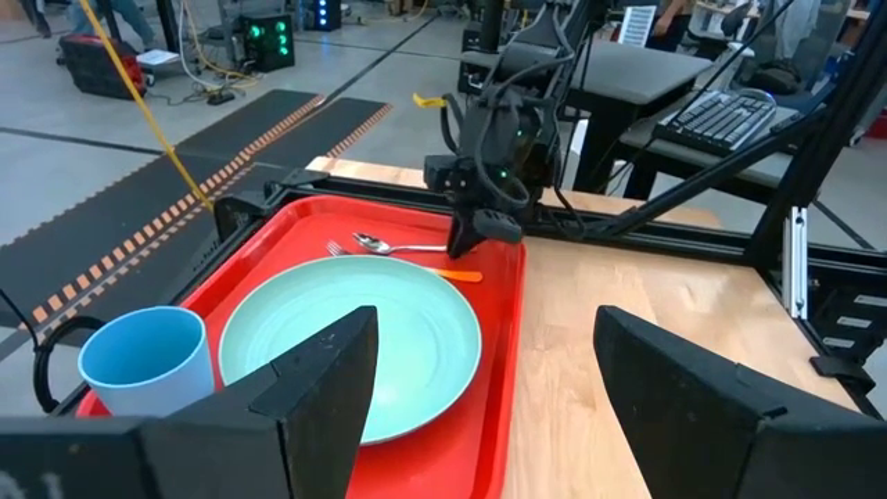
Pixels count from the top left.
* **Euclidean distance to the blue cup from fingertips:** 0.35 m
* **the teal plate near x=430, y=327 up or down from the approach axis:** down
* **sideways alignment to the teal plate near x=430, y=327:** 0.03 m to the left
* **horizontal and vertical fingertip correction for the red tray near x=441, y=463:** 0.02 m to the left, 0.23 m down
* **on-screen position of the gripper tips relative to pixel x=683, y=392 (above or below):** above
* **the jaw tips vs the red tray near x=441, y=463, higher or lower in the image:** higher
